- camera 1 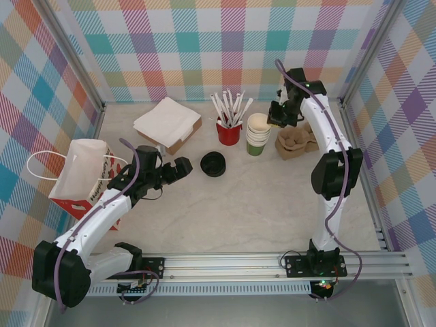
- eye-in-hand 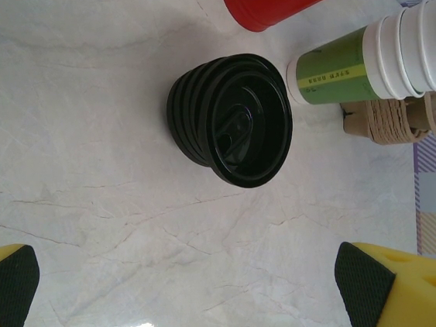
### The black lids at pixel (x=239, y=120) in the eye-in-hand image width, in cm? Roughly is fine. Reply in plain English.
I'd put it at 10 centimeters.

